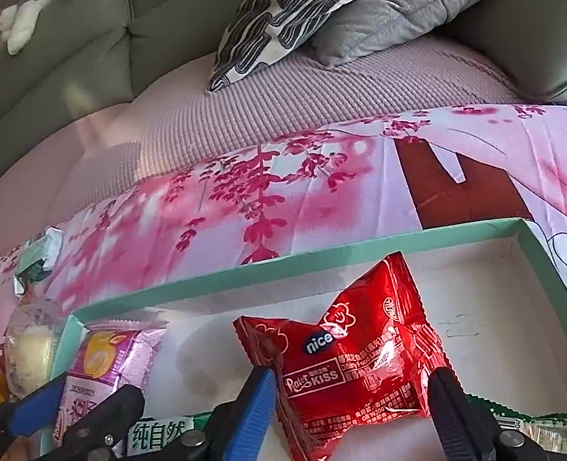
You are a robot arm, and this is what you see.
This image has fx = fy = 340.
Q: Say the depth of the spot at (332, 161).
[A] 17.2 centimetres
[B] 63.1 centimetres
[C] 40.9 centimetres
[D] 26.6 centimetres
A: D
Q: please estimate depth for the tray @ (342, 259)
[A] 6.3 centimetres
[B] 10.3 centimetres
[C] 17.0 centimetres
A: C
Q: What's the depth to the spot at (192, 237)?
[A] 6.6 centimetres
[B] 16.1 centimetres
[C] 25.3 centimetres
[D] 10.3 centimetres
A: C
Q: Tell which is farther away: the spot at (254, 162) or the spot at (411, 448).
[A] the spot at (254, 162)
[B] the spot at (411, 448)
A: A
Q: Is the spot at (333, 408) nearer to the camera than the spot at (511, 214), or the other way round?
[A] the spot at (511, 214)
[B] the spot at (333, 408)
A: B
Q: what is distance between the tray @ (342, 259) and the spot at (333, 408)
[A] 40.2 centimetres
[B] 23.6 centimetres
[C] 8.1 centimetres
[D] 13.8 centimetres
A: C
